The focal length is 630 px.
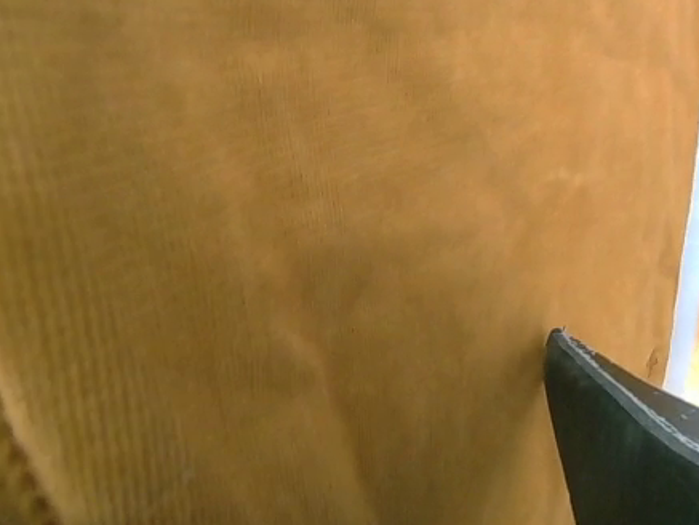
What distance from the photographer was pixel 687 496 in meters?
0.073

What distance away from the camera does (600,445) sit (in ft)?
0.345

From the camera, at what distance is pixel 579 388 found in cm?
11.8

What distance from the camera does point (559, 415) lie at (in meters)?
0.133

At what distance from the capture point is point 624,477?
9.4 cm

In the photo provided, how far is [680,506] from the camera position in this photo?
75 mm

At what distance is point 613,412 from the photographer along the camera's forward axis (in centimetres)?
9.9
